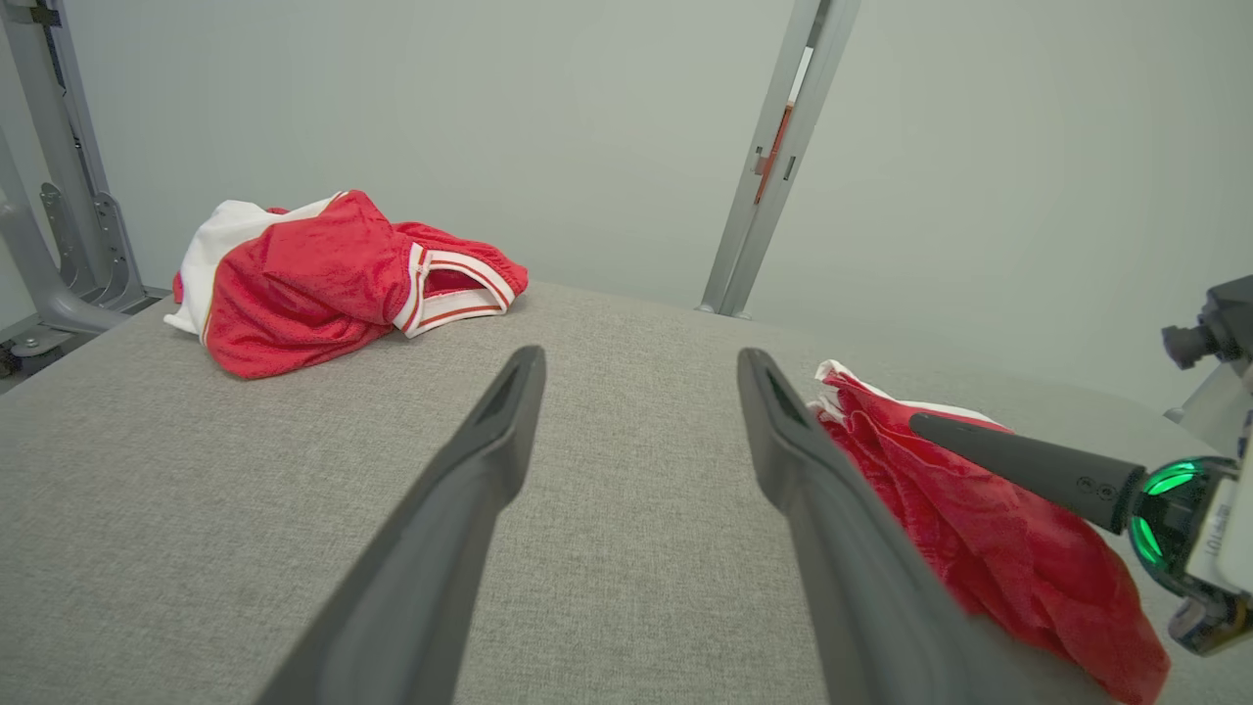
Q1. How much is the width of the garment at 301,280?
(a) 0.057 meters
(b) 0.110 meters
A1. (b) 0.110 meters

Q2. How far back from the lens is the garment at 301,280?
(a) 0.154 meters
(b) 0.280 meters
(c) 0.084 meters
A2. (b) 0.280 meters

